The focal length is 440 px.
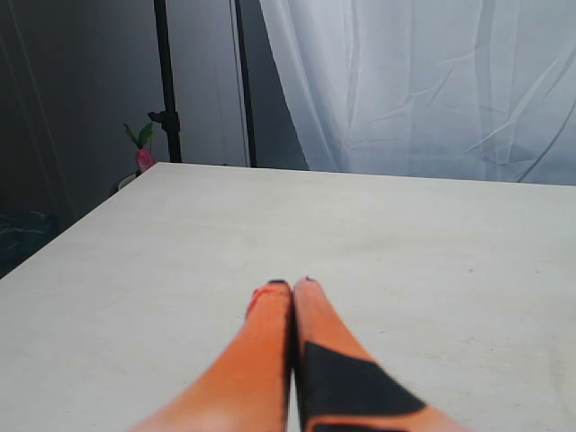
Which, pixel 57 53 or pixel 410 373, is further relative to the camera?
pixel 57 53

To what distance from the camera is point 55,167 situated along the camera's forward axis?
1443 mm

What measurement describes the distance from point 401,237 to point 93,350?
34.4 centimetres

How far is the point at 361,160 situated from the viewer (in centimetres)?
78.5

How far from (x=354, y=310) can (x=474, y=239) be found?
0.192m

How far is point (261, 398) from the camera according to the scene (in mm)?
67

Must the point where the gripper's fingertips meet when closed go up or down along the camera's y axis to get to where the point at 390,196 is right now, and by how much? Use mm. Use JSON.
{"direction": "up", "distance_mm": 30}

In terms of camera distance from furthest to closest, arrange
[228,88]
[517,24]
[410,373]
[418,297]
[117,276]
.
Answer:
1. [228,88]
2. [517,24]
3. [117,276]
4. [418,297]
5. [410,373]

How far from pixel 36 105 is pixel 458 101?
1221mm

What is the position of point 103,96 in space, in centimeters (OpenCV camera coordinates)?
(-52.0, -28.0, 126.9)

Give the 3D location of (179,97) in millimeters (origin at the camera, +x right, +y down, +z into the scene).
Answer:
(-265, -241, 1096)

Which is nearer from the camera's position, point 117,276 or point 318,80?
point 117,276

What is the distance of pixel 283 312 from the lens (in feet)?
0.317

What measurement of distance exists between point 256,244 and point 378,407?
18.13 inches

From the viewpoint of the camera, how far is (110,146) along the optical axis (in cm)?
134.2

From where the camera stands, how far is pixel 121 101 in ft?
4.116

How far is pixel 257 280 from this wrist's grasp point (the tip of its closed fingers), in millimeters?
345

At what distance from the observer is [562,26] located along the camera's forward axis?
633 millimetres

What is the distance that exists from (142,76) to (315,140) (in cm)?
61.4

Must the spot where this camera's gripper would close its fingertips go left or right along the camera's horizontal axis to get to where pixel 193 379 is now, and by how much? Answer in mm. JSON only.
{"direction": "left", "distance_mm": 74}

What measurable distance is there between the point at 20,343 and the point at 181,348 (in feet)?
0.466

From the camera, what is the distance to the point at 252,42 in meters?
0.969

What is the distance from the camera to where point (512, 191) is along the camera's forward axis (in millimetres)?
623

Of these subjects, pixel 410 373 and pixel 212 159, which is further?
pixel 212 159

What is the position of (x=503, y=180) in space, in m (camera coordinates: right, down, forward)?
(0.363, -0.025, 0.748)

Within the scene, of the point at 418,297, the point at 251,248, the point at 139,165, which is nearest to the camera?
the point at 418,297

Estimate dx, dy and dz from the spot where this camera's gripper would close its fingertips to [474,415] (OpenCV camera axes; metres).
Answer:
(0.131, 0.123, 0.196)
